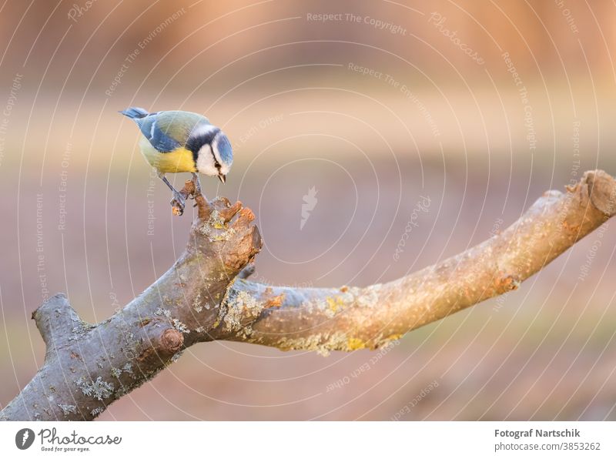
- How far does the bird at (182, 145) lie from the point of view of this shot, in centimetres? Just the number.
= 79
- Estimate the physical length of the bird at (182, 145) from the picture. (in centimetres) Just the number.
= 10
